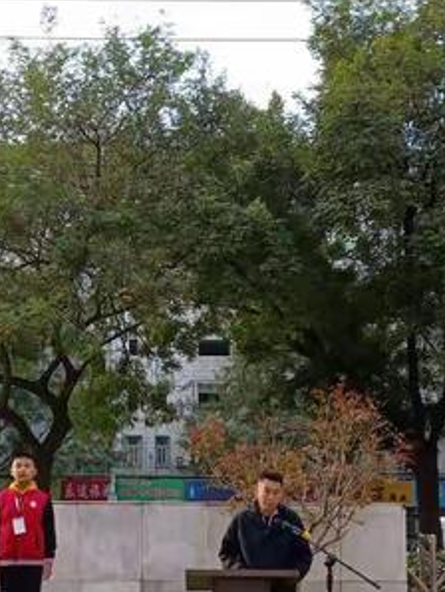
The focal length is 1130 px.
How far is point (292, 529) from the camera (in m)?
7.703
